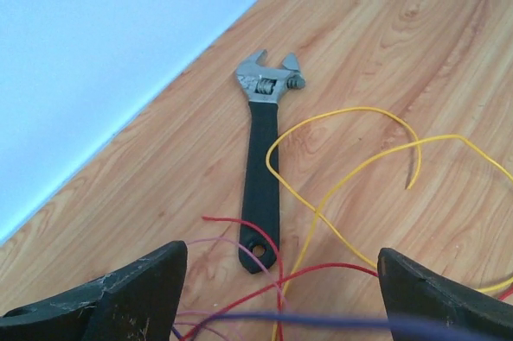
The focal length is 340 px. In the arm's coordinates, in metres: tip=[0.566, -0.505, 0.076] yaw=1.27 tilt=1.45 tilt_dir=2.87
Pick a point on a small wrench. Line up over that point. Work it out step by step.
Small wrench: pixel (264, 84)
Where the gripper would land: (300, 287)
Offset right in the image ≈ -0.023 m
Offset up in the image ≈ 0.158 m
Image right, in the arm's axes = (cos(yaw), sin(yaw)) = (cos(1.27), sin(1.27)) = (0.296, 0.955)
Image up, in the arm's axes = (-sin(yaw), cos(yaw)) = (-0.955, 0.296)
Move = offset right * image right + offset up * image up = -0.023 * (0.296, 0.955) + 0.158 * (-0.955, 0.296) = (-0.158, 0.025) m
New position = tip + move = (0.566, -0.505) + (-0.158, 0.025) = (0.408, -0.480) m
Length of the move = sqrt((-0.158)^2 + 0.025^2) = 0.160 m
Lined up before moving (within 0.02 m)? 0.160 >= 0.02, so no
